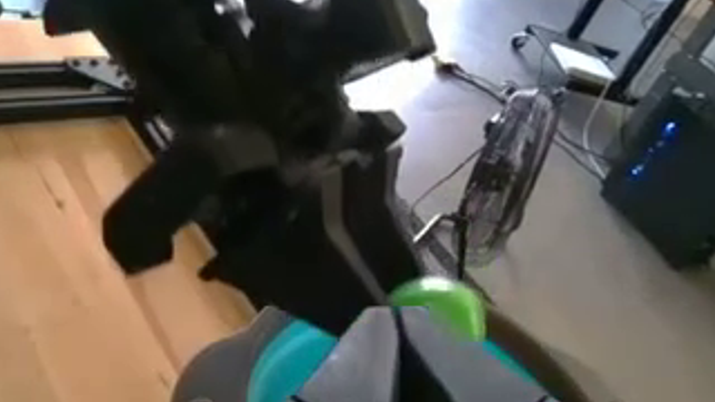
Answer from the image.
How far away from the viewer does the surface at (506, 92) sit? Give it in cm.
=> Around 343.3 centimetres
Please tell me the depth of the surface at (582, 52) as seen from the camera. Give it in cm.
=> Around 383.7 centimetres
What is the range offset of the surface at (88, 94) behind the surface at (356, 152)? Give it in cm.
=> Around 42.5 centimetres
Report the point-to-point distance between the surface at (582, 52) and the surface at (88, 94). Give it in cm.
=> Around 348.8 centimetres
Range to the surface at (441, 193)? Give it in cm.
=> Around 254.9 centimetres
Let me know the depth of the surface at (188, 83). Give it in cm.
=> Around 27.2 centimetres
Find the real distance, not the image one, between the surface at (34, 130) and the surface at (506, 92). Give it in cm.
=> Around 295.7 centimetres
